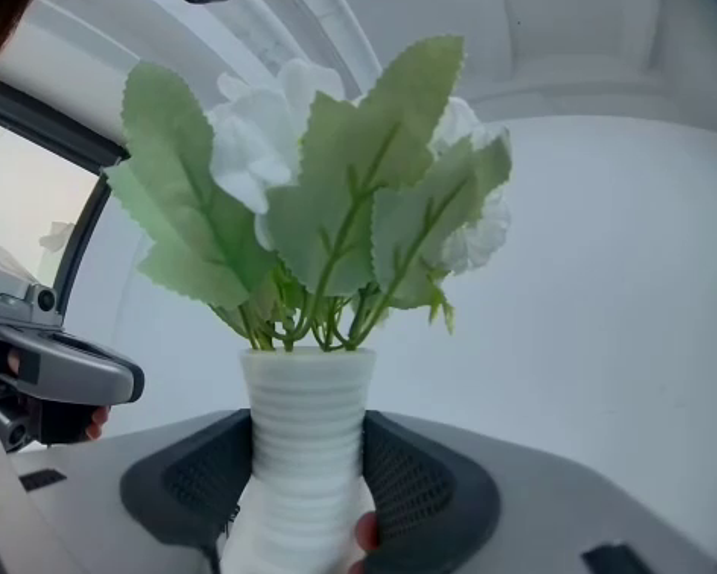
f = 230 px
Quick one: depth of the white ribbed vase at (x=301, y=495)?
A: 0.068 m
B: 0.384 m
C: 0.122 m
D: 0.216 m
A
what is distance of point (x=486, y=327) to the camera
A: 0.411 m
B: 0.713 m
A
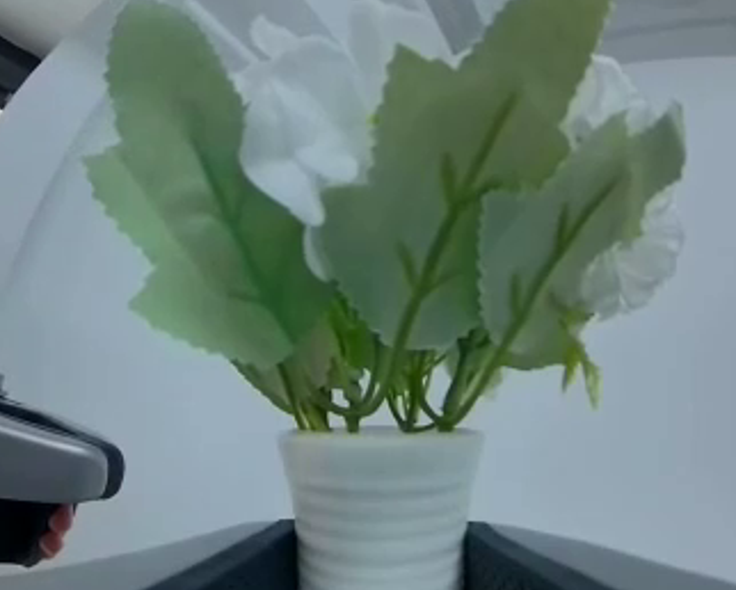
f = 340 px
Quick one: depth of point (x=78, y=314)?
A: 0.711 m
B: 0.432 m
B
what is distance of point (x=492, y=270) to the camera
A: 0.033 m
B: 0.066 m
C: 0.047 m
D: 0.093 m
B
